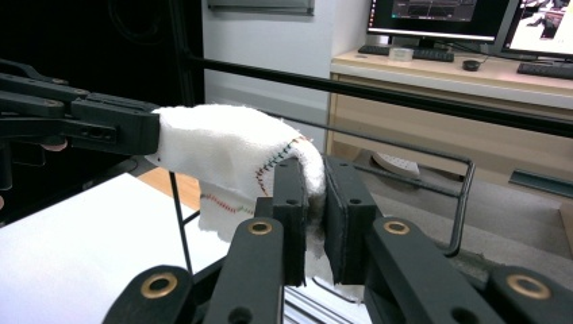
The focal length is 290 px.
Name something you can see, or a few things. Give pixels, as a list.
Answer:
- hem [270,162]

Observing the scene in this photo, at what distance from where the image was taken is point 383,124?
1.375 m

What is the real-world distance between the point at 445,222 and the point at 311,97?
919mm

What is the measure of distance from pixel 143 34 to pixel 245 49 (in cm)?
49.7

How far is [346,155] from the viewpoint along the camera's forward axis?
181.4 centimetres

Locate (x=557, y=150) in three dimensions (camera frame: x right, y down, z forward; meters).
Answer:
(0.975, -0.040, 1.047)

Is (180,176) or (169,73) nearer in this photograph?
(180,176)

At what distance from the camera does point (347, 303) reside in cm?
39.8

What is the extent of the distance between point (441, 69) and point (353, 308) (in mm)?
1109

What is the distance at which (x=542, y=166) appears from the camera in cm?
109.0

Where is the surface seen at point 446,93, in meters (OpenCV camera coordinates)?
(0.625, -0.264, 1.137)

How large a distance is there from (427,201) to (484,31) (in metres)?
0.871

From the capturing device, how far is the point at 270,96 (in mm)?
1604

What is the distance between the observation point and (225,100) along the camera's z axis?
1.810 meters

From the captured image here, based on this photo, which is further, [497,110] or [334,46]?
[334,46]

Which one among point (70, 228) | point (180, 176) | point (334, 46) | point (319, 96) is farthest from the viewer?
point (319, 96)

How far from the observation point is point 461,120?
1.180 metres

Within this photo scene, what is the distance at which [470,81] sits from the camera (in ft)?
3.533
